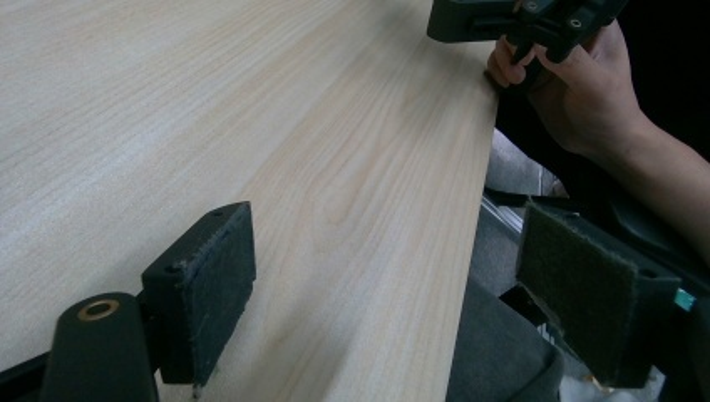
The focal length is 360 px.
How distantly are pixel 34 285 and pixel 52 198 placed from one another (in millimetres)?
24

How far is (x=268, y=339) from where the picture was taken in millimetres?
110

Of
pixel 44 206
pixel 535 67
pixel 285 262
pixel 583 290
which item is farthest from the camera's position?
pixel 535 67

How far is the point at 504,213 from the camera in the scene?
58.12 inches

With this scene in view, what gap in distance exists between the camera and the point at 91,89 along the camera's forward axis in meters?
0.119

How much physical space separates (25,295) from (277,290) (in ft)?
0.207

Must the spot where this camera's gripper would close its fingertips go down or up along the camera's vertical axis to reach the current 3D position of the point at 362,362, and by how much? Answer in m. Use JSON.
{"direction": "down", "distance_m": 0.048}

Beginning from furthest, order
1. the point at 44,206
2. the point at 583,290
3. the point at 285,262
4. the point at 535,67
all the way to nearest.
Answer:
the point at 535,67
the point at 285,262
the point at 44,206
the point at 583,290

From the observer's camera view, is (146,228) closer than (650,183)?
Yes

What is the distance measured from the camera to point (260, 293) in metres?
0.115

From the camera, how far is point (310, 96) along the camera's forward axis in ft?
0.572

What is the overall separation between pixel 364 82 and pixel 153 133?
0.386ft

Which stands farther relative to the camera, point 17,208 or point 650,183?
point 650,183

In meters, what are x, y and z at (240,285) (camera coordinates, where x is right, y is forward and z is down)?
(-0.027, 0.087, 0.021)

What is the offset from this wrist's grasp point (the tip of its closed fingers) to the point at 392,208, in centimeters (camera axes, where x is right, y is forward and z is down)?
(0.7, 5.4, -0.3)

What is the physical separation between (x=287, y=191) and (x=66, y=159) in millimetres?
69

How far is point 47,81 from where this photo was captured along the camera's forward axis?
0.371 ft

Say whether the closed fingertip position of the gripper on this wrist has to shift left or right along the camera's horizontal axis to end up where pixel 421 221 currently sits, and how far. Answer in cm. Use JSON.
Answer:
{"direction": "right", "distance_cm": 2.1}

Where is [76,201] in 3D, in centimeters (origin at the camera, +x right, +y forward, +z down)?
(-7.8, 10.1, 0.0)

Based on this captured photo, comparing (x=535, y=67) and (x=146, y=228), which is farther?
(x=535, y=67)

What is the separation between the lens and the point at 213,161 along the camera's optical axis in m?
0.130

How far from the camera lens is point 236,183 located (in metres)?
0.131

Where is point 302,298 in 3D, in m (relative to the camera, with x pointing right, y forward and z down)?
(-0.017, 0.122, 0.033)

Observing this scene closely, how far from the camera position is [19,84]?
0.108 m

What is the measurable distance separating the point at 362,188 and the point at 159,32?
10.5cm

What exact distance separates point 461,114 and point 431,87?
0.090 feet

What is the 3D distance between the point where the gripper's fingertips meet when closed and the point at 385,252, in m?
0.042
